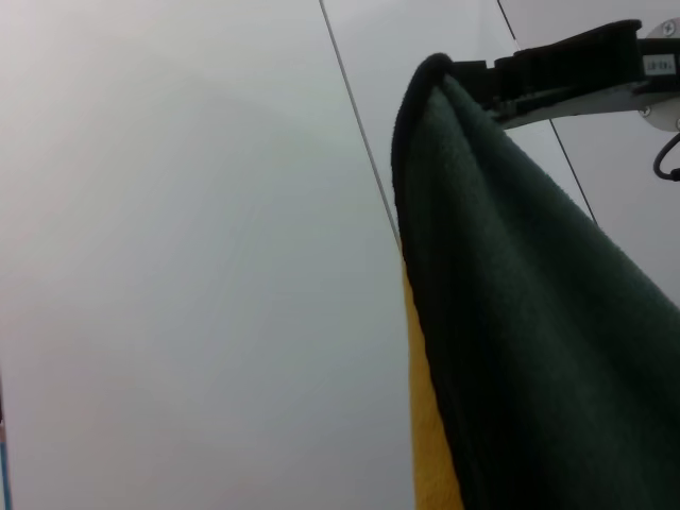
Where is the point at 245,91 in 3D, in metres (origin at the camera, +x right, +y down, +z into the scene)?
(-0.086, -0.165, 0.644)

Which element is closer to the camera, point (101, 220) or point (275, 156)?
point (101, 220)

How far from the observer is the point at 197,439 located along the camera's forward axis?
479 mm

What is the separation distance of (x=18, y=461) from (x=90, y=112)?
0.942 feet

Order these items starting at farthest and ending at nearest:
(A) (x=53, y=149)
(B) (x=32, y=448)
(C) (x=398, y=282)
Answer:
(C) (x=398, y=282), (A) (x=53, y=149), (B) (x=32, y=448)

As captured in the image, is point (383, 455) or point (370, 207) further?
point (370, 207)

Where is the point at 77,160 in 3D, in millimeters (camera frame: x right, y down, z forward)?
(-207, -79, 528)

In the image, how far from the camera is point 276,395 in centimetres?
52.3

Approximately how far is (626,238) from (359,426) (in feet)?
1.58

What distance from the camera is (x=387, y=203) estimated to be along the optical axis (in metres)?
0.67

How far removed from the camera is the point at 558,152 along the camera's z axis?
34.34 inches

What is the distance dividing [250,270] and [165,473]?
0.590ft

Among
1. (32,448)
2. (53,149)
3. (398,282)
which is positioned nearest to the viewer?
(32,448)

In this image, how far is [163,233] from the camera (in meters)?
0.54

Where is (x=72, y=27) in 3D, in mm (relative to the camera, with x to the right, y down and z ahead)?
(-230, -205, 579)

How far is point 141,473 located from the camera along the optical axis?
1.482 ft

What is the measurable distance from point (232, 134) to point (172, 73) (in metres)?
0.08

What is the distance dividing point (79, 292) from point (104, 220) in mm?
65

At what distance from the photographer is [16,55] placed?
54.2cm

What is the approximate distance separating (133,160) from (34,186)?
0.271 feet

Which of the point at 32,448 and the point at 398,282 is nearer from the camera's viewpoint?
the point at 32,448

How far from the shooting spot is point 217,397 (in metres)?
0.50

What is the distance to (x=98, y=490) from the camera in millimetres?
435
